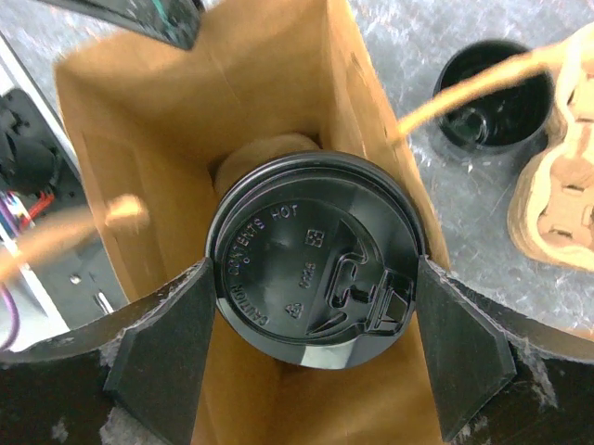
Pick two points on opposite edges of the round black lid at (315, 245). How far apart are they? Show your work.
True size: about 8.5 cm
Opposite edges: (295, 364), (332, 151)
Size in the image = sqrt((332 - 295)^2 + (364 - 151)^2) = 216 px
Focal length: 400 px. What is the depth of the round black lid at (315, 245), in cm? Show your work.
Depth = focal length * true size / size in the image = 400 * 8.5 / 216 = 15.7 cm
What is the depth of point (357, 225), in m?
0.143
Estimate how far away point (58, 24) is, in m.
0.468
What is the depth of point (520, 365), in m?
0.071
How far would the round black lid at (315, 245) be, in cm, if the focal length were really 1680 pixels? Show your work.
Depth = focal length * true size / size in the image = 1680 * 8.5 / 216 = 66.1 cm
